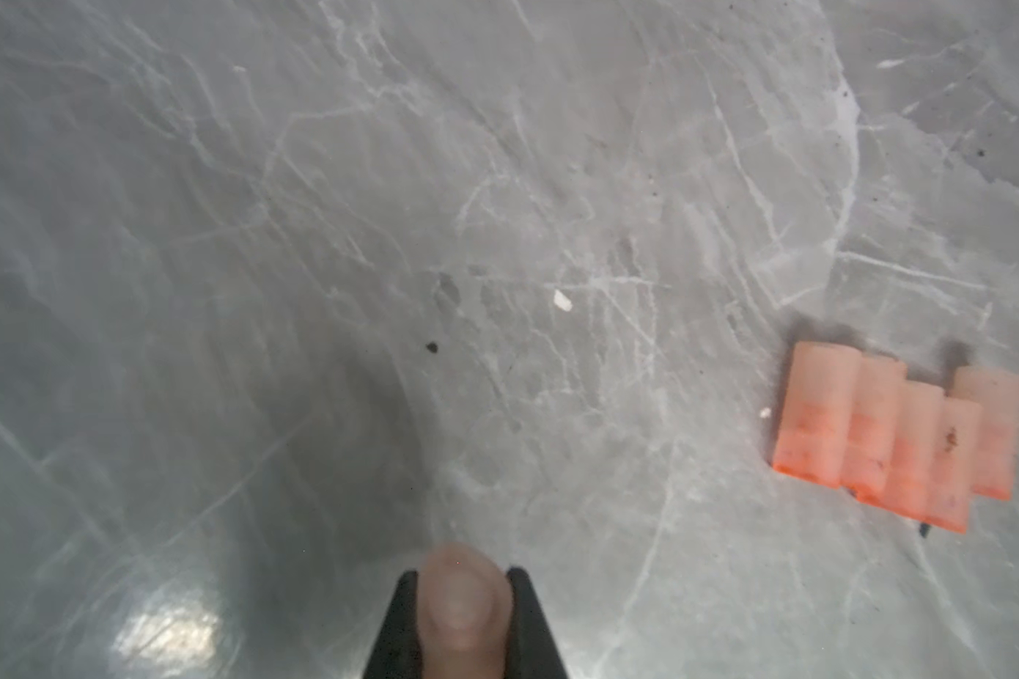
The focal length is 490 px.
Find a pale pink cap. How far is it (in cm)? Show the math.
Pixel: (817, 409)
Edge pixels: (804, 479), (828, 344)
Apparent size = sqrt((828 - 804)**2 + (479 - 344)**2) = 137 px
True size ~ 3.5 cm
Distance = focal length * true size / apparent size = 490 * 3.5 / 137 = 12.5 cm
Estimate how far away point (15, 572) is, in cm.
9.6
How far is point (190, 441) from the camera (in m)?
0.105
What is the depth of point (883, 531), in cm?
15.0
